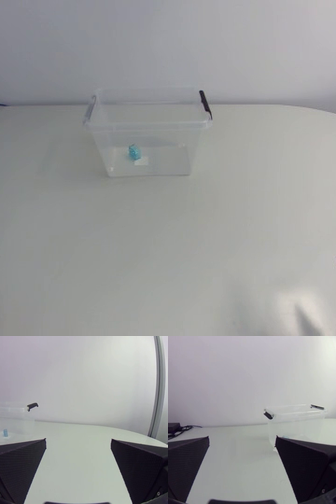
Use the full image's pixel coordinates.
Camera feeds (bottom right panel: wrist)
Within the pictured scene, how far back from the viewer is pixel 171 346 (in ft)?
1.79

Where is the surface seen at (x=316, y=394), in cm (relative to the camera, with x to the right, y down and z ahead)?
(59.6, -21.7, 81.8)

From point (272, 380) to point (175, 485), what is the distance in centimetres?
80.3

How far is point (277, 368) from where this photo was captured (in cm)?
72.4

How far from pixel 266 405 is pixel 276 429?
0.41m

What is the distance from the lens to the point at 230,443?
53.7cm

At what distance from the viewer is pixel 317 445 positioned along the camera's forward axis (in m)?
0.07

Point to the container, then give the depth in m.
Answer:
[295, 422], 0.386 m

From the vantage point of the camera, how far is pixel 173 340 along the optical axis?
527 mm

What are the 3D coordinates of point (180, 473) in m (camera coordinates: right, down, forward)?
(-0.051, 0.042, 0.058)

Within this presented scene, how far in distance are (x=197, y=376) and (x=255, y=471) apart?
73.9 cm

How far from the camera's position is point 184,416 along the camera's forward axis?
2.451 feet

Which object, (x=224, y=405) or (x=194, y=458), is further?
(x=224, y=405)

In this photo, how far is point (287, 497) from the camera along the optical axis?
21.6 centimetres

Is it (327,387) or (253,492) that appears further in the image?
(327,387)

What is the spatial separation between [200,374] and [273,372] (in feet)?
1.81

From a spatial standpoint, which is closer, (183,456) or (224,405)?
(183,456)

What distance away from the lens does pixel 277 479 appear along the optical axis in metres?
0.29
